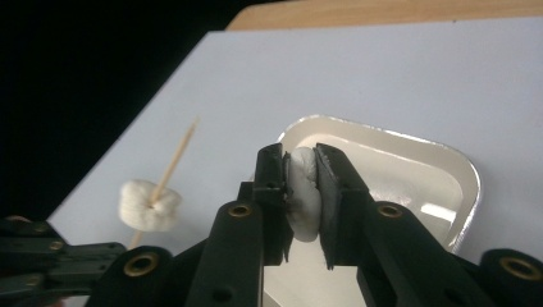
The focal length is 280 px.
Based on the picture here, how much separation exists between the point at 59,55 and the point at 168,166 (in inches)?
21.90

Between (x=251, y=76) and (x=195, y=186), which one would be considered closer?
(x=195, y=186)

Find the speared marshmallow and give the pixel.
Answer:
[149, 205]

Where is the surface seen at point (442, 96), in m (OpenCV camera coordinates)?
(0.135, -0.045, 0.218)

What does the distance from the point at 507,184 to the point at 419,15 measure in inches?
8.76

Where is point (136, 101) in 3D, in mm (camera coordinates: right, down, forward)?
(-379, -145, 781)

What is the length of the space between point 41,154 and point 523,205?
0.911m

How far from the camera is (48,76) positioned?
2.174ft

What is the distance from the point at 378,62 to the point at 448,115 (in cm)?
9.4

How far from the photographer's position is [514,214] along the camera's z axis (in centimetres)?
15.7

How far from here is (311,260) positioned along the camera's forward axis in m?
0.195

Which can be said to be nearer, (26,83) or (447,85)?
(447,85)

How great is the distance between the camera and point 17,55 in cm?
62.5

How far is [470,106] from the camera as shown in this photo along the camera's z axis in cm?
20.3

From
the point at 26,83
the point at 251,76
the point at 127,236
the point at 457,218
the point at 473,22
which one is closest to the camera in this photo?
the point at 457,218

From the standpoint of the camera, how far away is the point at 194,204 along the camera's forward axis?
0.286 meters

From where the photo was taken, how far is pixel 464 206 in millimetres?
161

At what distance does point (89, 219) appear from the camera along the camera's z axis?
36.8 centimetres
